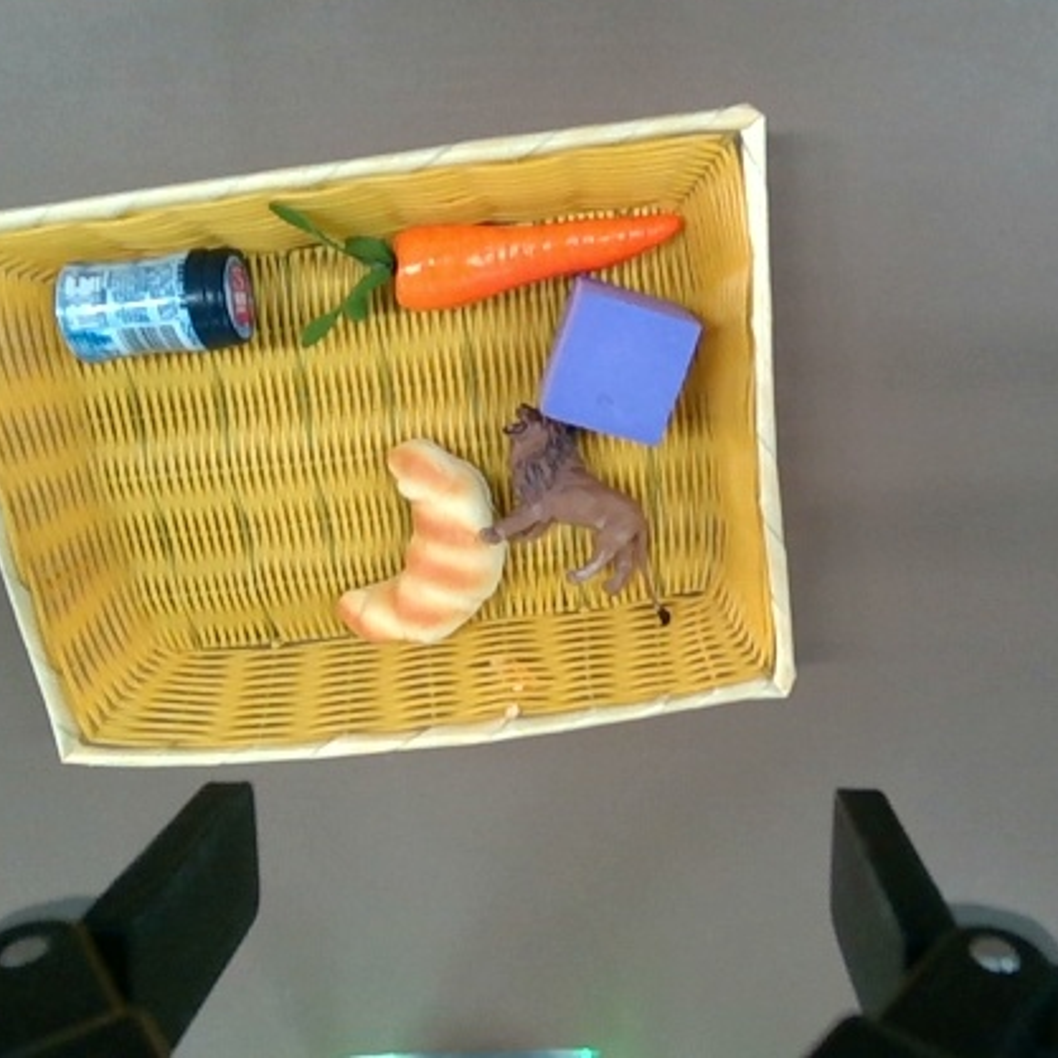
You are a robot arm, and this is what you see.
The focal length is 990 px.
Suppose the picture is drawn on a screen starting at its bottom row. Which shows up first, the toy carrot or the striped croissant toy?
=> The striped croissant toy
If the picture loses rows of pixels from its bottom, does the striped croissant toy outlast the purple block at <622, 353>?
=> No
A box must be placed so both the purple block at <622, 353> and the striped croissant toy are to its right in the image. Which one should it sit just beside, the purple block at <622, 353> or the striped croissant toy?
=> The striped croissant toy
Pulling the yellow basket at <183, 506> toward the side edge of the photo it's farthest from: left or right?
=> Right
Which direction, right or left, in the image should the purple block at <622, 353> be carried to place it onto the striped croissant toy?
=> Left
